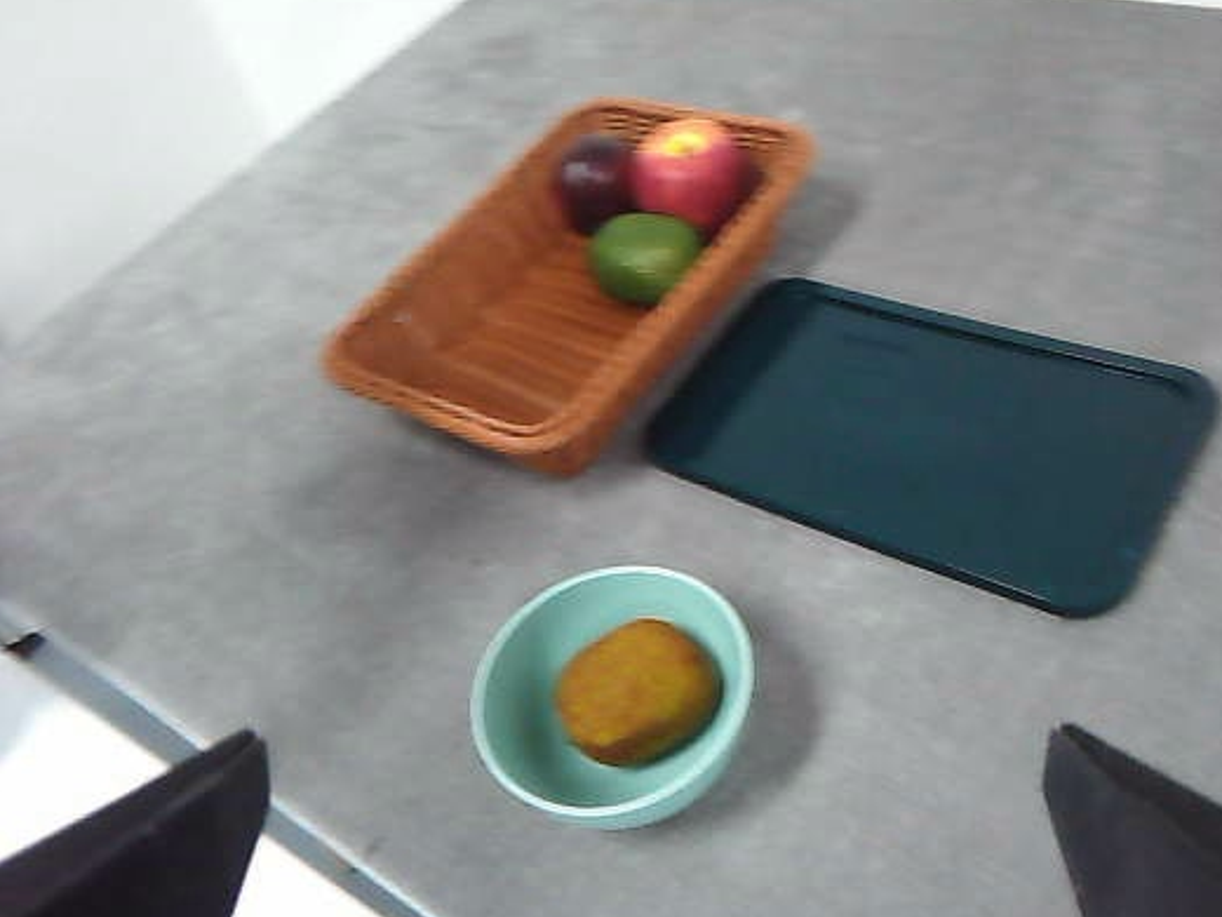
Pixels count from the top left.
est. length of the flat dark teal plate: 26.9 cm
